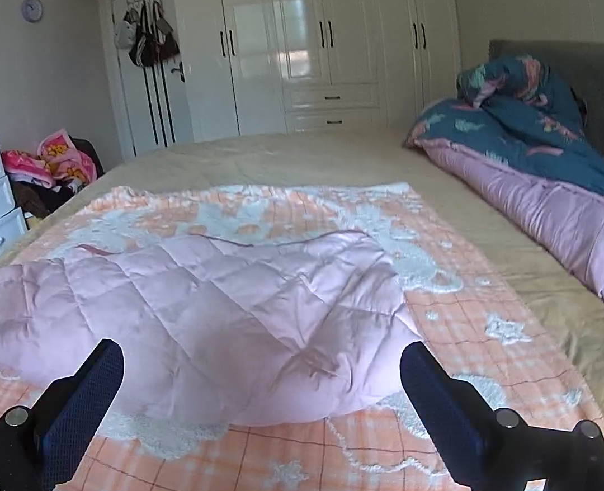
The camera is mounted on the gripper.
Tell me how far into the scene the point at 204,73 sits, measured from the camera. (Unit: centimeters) 246.9 cm
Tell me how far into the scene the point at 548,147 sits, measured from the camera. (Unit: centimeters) 74.5 cm
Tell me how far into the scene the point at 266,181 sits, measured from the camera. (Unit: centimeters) 104.0 cm
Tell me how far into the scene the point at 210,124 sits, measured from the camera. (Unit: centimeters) 266.7 cm
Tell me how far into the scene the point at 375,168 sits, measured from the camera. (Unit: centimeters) 113.0 cm
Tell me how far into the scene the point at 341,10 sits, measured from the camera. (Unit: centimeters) 225.5 cm
